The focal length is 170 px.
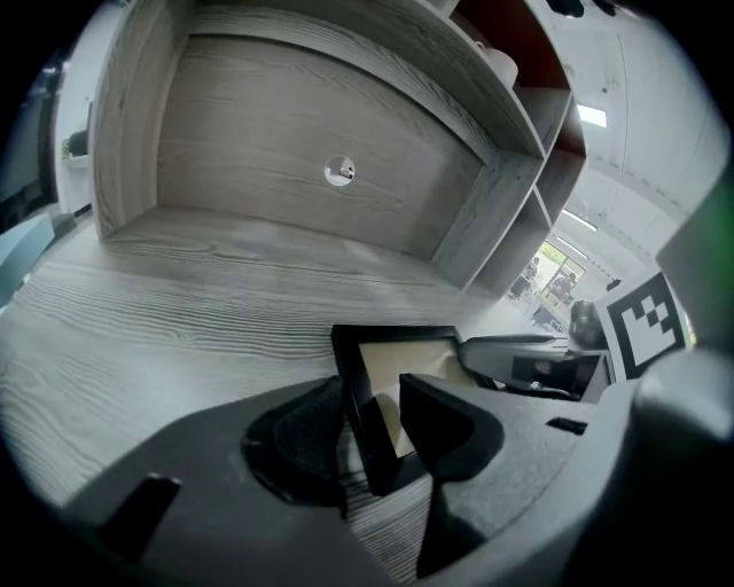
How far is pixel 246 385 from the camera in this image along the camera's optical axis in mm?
82

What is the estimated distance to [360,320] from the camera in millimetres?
166

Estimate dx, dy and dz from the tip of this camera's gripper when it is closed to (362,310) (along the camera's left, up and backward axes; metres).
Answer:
(0.014, 0.034, -0.070)

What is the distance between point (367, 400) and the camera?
10.3 cm

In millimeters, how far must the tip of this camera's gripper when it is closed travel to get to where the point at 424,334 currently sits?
57

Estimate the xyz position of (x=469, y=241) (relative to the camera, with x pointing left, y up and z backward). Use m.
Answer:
(-0.231, 0.116, -0.354)

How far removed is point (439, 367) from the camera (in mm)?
135

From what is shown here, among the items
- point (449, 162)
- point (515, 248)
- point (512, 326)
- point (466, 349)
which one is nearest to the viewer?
point (466, 349)

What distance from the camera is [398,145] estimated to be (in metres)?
0.247

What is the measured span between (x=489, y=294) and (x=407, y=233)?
12.55 inches

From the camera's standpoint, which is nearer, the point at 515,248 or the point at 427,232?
the point at 427,232

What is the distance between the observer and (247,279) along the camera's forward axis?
145 millimetres

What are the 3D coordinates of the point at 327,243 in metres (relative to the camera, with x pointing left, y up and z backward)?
(0.068, 0.080, -0.276)

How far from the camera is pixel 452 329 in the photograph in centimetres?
16.4

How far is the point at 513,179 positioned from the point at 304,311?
1.469ft

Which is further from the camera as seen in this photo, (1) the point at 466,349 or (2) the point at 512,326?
(2) the point at 512,326

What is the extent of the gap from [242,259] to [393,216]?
287 millimetres

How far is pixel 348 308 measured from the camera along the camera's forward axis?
172 mm

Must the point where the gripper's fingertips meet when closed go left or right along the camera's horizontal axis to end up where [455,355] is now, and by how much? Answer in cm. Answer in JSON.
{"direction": "right", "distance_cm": 7.6}

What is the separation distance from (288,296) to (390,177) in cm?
28.0

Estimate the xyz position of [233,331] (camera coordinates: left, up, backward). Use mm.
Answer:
(96, -28, -103)

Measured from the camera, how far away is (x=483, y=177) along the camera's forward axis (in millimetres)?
316

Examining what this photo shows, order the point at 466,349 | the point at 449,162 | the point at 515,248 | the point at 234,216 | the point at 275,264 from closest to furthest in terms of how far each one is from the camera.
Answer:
the point at 466,349 < the point at 275,264 < the point at 234,216 < the point at 449,162 < the point at 515,248

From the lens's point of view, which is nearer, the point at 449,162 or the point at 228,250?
the point at 228,250

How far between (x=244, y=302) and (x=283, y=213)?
205mm

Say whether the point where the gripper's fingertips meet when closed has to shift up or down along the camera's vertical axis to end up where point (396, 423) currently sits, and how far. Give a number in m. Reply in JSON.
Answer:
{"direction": "down", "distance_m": 0.036}

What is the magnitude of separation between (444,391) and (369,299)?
140 millimetres
